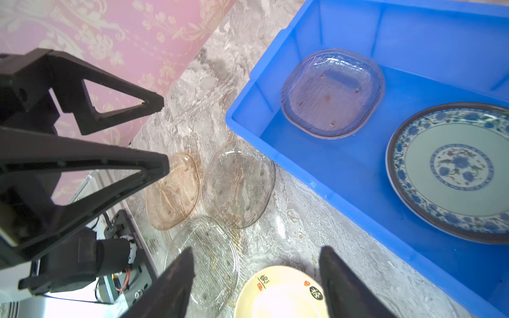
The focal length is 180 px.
### Which sideways direction should the gripper take to line up with the cream plate located at (280,293)?
right

### To put the patterned plate located at (448,149) at the blue plastic bin located at (437,45), which way in the frame must it move? Answer with up or down.
up

### Going by the photo, to move the blue plastic bin located at (437,45) to where the cream plate located at (280,293) is, would you go right or left?
left

### in the photo, does the cream plate located at (280,293) have to go down or up to get to the blue plastic bin located at (437,45)?
up

### I need the cream plate located at (280,293) at the patterned plate located at (448,149). Do I move it left or right in the picture?
right

